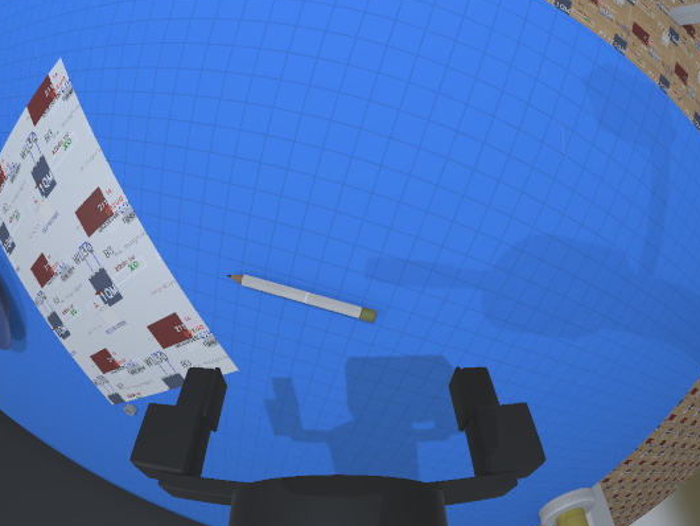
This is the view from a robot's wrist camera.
1. The gripper needs to line up with the sheet of paper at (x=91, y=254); what side-to-side move does that take (inches)? A rough figure will do. Leave out the unit. Positive means left.
+8
2. Depth reading at the sheet of paper (inches)? A rough figure will do. Leave out the unit.
9
3. Tell me whether the pencil sits left of the fingers. True or false?
True.
4. Is the surface at (x=16, y=247) located at the right of the gripper, in this picture? True or false?
False.
5. Should the end effector go left or right so it's aligned with the surface at (x=161, y=296)?
left
6. For alignment with the surface at (x=318, y=175), is a rightward move of the end effector required? True or false?
False.
